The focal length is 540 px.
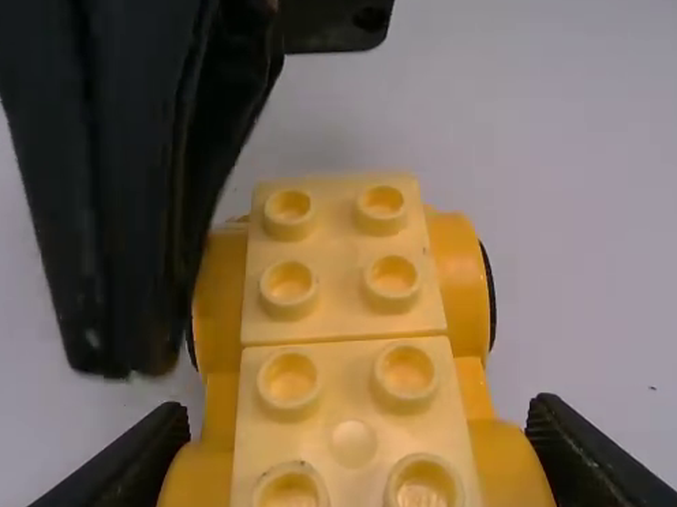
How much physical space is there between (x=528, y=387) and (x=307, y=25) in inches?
3.72

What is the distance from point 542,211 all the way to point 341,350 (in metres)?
0.10

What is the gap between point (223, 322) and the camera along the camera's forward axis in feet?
0.31

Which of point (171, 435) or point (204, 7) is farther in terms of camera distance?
point (171, 435)

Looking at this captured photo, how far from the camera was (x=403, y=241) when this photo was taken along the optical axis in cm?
9.1

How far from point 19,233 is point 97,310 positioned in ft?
0.33

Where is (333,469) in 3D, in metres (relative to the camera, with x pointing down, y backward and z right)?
(0.028, -0.070, -0.001)

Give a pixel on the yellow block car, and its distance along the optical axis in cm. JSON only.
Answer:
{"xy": [344, 259], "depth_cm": 8.9}

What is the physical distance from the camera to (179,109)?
0.07m

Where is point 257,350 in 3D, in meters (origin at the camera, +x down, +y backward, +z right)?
(0.015, -0.081, -0.012)

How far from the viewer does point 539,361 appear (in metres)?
0.12

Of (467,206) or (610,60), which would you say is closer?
(467,206)

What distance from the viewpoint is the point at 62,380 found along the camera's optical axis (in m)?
0.12

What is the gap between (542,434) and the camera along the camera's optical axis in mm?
85

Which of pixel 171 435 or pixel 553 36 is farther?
pixel 553 36

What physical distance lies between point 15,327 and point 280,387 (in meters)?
0.09

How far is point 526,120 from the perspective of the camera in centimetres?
18.0

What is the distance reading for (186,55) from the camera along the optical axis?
2.53 inches
